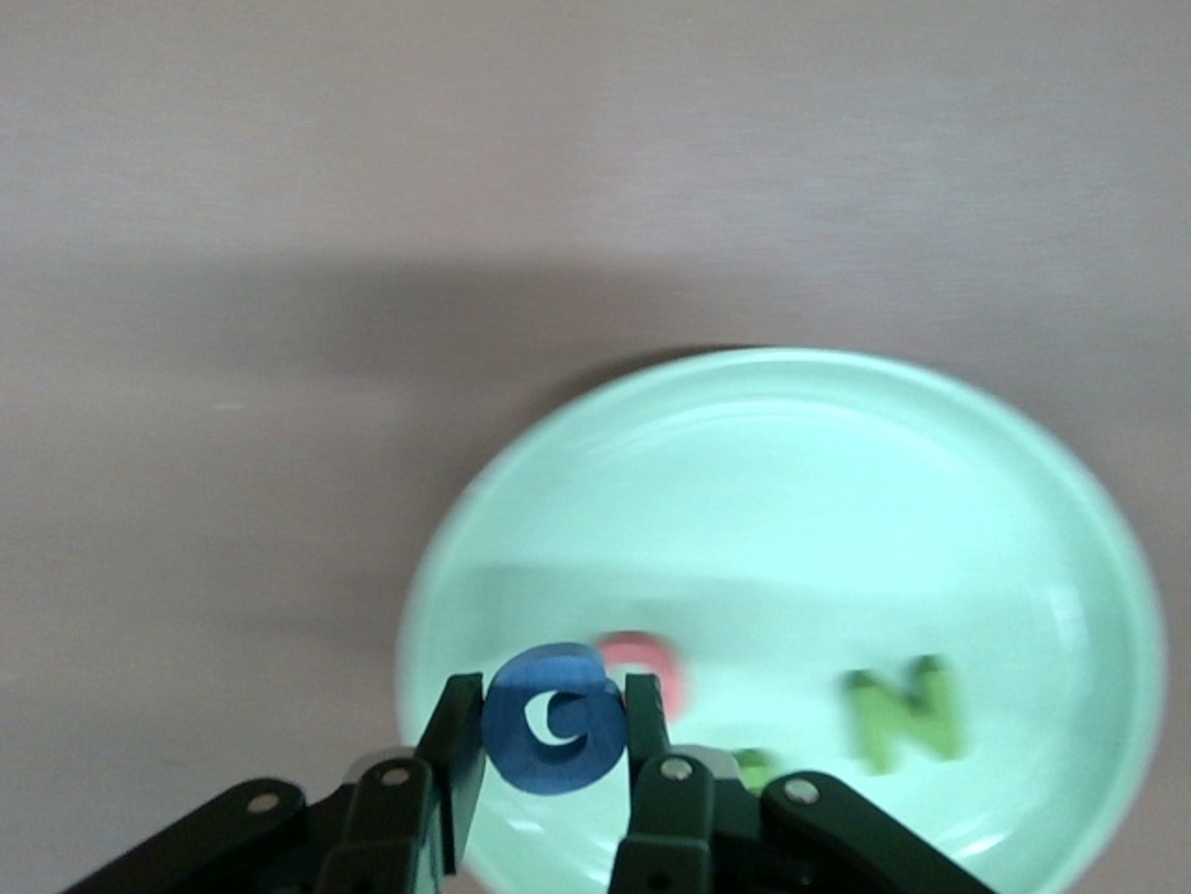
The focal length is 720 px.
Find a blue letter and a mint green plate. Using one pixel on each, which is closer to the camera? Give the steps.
Blue letter: pixel (555, 721), depth ~ 14.5 cm
Mint green plate: pixel (838, 483), depth ~ 19.9 cm
Depths: 14.5 < 19.9
Answer: blue letter
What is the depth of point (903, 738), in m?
0.21
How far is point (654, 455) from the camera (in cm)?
20.0
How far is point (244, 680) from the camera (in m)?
0.23
